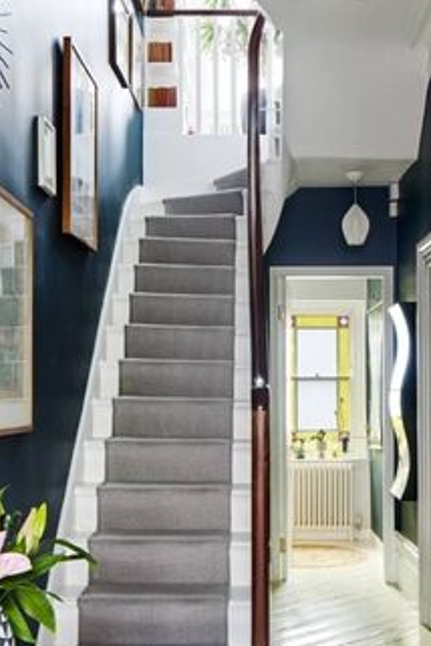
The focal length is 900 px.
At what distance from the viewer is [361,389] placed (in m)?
8.62

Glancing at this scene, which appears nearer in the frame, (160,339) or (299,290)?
(160,339)

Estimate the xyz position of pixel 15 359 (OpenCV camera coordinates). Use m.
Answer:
(-0.61, 0.11, 2.81)

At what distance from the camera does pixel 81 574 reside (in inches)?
140

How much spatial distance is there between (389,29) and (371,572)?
152 inches

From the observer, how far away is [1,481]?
2742 millimetres

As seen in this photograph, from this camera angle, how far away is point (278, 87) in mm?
5370

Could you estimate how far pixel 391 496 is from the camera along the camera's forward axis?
604 cm

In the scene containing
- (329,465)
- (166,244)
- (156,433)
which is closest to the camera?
(156,433)

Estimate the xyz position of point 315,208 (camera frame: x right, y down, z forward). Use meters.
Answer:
(0.67, -0.76, 6.06)

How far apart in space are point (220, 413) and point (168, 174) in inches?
93.6

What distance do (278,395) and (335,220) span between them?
1.24m

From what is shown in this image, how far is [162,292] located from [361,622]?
219 cm

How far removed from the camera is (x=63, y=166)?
11.6ft

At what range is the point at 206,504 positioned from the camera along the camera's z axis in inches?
150

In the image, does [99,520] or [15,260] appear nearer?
[15,260]

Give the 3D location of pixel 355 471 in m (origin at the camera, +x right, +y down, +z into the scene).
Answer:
(1.31, 1.39, 8.29)

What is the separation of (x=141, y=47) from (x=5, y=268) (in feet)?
11.9

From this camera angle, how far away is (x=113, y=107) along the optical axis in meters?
4.87

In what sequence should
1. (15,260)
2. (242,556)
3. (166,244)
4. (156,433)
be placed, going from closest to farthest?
(15,260)
(242,556)
(156,433)
(166,244)

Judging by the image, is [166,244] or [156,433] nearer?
[156,433]

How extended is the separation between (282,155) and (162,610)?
2812 millimetres

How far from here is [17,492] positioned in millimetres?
2939
